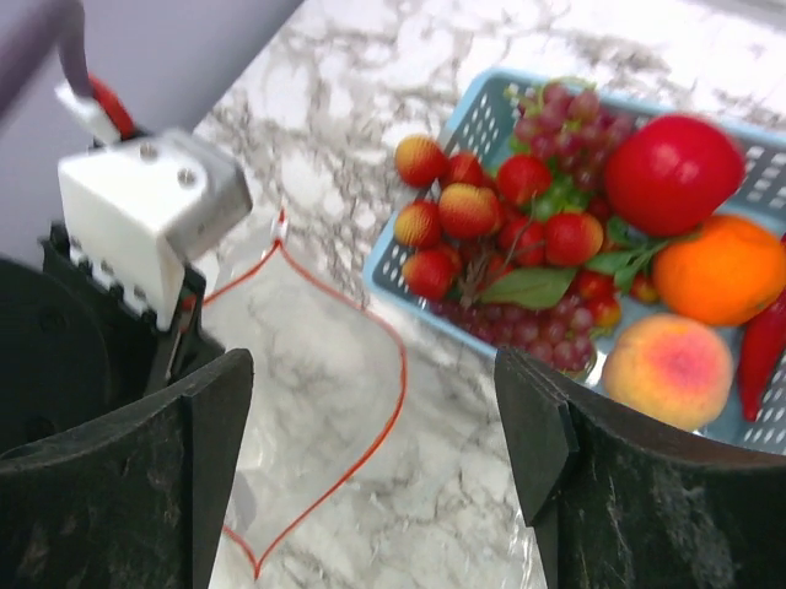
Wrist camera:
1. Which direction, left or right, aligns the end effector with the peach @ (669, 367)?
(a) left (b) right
(b) right
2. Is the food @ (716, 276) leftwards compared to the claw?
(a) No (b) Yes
(a) No
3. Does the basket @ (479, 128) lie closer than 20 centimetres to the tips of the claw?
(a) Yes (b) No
(b) No
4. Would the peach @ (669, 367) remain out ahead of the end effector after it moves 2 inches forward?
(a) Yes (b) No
(a) Yes
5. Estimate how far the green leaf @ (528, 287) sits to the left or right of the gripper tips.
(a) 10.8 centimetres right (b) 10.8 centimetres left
(a) 10.8 centimetres right
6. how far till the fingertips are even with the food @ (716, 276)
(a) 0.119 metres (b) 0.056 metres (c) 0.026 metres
(a) 0.119 metres
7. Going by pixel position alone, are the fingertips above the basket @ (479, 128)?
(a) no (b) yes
(a) no
